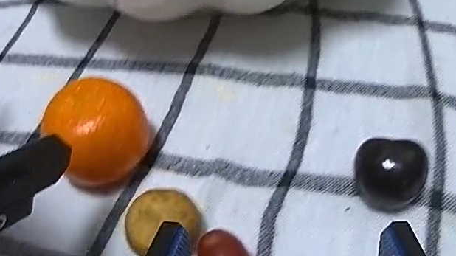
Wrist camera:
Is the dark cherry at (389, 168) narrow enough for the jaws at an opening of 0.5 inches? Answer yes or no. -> No.
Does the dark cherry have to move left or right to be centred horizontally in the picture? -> Left.
